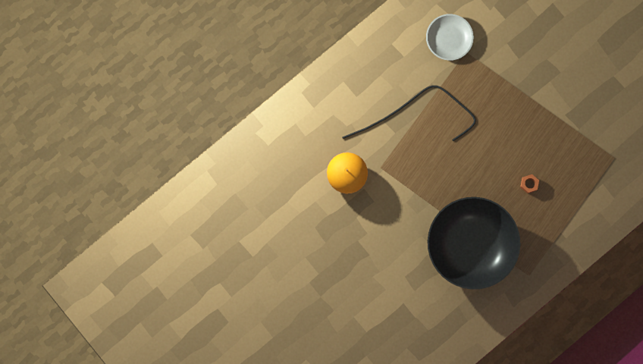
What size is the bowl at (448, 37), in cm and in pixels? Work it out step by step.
Actual size ≈ 9.3 cm
Opposite edges: (433, 53), (466, 20)
Apparent size = √((466 - 433)² + (53 - 20)²) = 47 px
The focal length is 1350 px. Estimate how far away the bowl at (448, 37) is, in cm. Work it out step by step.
Depth = focal length × actual size / apparent size = 1350 × 9.3 / 47 = 267.1 cm
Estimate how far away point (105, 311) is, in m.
2.663
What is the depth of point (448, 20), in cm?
270.4
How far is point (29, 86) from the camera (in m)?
3.682
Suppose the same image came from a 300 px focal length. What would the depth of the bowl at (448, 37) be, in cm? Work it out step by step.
Depth = focal length × actual size / apparent size = 300 × 9.3 / 47 = 59.4 cm
